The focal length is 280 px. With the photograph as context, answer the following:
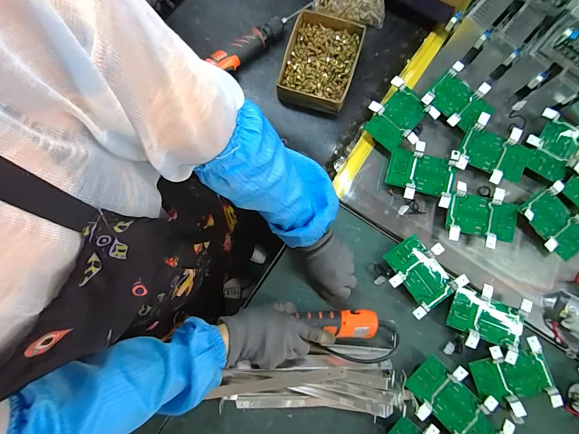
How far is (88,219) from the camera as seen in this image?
0.644ft

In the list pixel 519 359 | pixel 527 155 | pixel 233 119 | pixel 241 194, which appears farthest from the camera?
pixel 527 155

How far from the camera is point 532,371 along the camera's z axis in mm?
454

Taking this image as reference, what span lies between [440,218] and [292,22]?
49.1cm

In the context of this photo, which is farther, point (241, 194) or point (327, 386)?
point (327, 386)

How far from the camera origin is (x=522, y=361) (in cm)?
45.9

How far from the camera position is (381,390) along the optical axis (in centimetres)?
46.8

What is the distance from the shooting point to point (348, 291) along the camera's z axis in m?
0.483

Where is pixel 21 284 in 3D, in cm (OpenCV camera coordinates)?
(-15.7, 4.0, 16.4)

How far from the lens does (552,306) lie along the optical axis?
50.6 cm

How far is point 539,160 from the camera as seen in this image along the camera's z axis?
51.1 centimetres

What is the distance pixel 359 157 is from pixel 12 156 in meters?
0.502

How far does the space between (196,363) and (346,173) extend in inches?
15.83

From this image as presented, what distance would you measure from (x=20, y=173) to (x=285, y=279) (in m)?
0.422

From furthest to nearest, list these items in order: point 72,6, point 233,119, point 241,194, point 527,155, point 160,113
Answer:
point 527,155 → point 241,194 → point 233,119 → point 160,113 → point 72,6

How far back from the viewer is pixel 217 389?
490mm

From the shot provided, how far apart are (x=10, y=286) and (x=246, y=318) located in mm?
294

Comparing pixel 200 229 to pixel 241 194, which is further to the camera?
pixel 200 229

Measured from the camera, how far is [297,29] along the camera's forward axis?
56.6 centimetres

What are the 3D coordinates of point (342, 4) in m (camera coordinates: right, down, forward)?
(0.108, -0.429, 0.568)

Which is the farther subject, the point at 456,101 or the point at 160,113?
the point at 456,101

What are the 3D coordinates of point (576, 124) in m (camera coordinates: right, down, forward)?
(0.538, -0.172, 0.527)

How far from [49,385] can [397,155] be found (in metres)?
0.579
